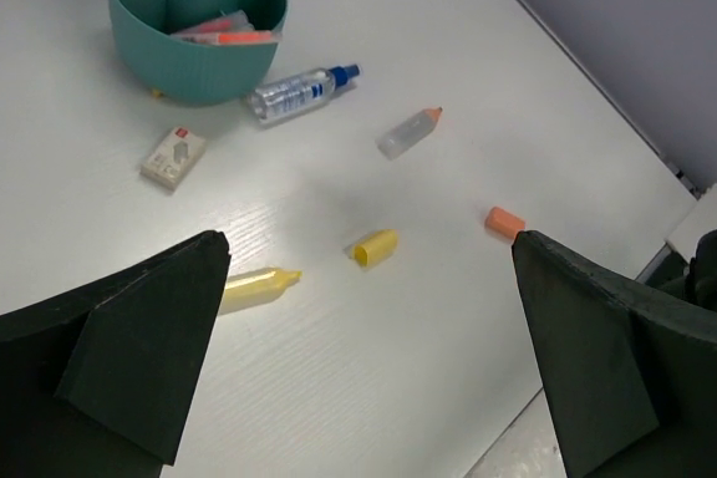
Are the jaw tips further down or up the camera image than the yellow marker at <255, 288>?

up

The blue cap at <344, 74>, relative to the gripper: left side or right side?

left

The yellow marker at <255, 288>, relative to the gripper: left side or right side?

left

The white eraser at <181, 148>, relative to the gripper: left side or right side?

left

